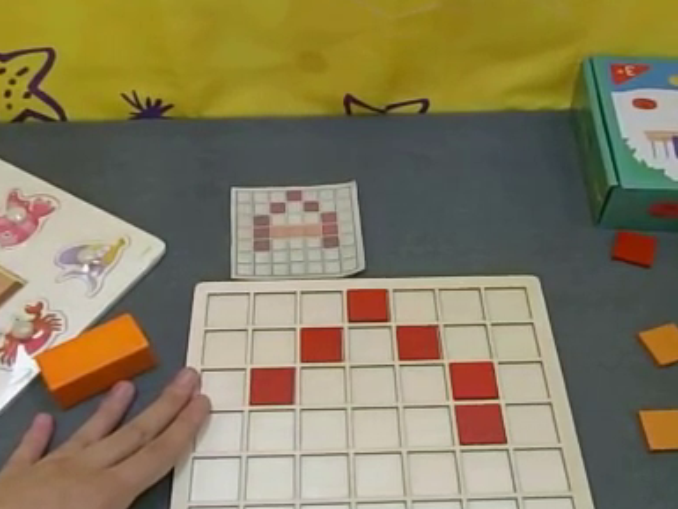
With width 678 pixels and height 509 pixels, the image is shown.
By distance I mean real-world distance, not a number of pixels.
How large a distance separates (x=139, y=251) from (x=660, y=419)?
34.4 cm

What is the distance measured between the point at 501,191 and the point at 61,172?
1.059 feet

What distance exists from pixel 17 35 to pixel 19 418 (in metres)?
0.301

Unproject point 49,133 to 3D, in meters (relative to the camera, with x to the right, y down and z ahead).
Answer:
(-0.226, -0.105, 0.636)

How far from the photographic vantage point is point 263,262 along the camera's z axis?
21.80 inches

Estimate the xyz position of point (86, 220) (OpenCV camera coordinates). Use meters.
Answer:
(-0.175, -0.026, 0.567)

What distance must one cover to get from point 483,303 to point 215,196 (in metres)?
0.207

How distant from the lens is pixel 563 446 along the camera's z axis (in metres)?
0.466

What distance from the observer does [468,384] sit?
491 mm

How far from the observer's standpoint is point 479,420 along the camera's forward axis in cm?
47.5

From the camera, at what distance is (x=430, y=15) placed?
56.7cm

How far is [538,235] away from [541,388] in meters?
0.128

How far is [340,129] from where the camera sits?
0.635m

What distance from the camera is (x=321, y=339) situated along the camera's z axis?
511mm

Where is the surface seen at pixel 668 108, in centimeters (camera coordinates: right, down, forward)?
(23.3, -11.4, 57.1)

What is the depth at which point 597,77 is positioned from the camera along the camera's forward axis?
1.951 ft

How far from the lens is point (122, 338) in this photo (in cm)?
48.8
